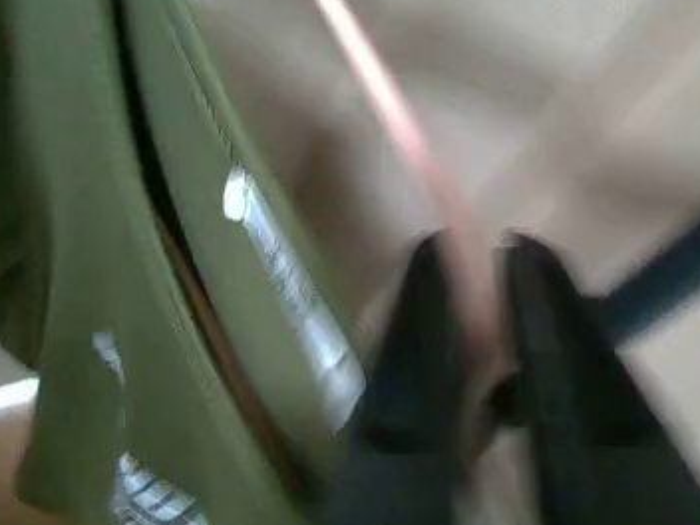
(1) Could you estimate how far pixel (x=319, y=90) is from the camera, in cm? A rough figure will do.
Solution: 51 cm.
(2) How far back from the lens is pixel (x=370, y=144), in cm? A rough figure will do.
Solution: 53 cm.
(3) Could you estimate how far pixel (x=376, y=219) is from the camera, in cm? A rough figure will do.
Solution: 59 cm.
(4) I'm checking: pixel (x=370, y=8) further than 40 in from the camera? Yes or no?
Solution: No.
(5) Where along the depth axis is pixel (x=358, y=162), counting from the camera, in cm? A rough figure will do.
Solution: 55 cm.
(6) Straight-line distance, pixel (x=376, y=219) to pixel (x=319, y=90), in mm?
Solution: 135 mm.
